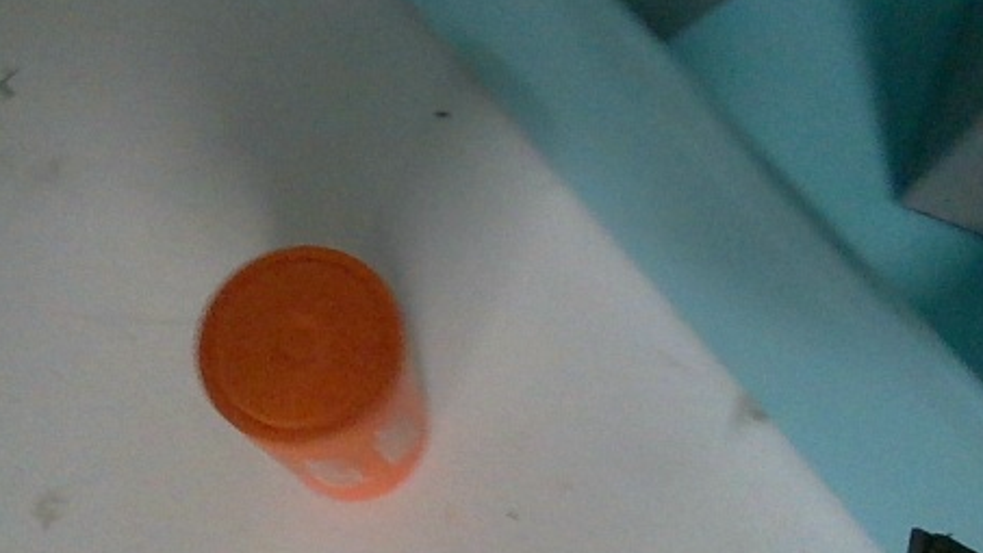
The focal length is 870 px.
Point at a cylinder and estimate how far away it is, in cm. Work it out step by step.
Pixel: (309, 367)
Edges: (254, 441), (395, 300)
Apparent size = √((395 − 254)² + (441 − 300)²) = 199 px
Physical size ≈ 4.3 cm
Distance from the camera = focal length × physical size ÷ apparent size = 870 × 4.3 ÷ 199 = 18.8 cm
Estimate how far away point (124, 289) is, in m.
0.272
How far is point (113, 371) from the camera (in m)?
0.265
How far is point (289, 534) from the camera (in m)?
0.256
